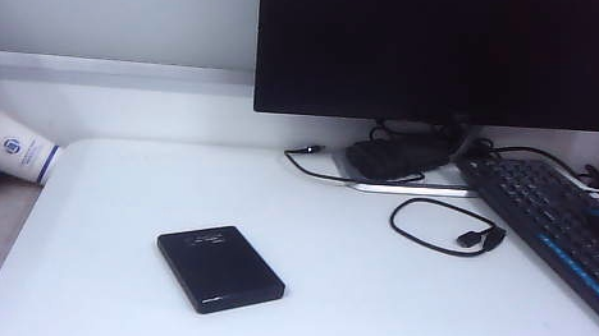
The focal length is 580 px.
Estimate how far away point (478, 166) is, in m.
0.784
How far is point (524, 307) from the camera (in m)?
0.539
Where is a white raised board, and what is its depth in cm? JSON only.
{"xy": [105, 332], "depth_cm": 44.1}
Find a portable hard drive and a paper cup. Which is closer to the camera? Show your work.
Portable hard drive: pixel (222, 268), depth: about 51.8 cm
Paper cup: pixel (15, 147), depth: about 73.5 cm
Compare the depths: 51.8 < 73.5
Answer: portable hard drive
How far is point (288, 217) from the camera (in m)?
0.652
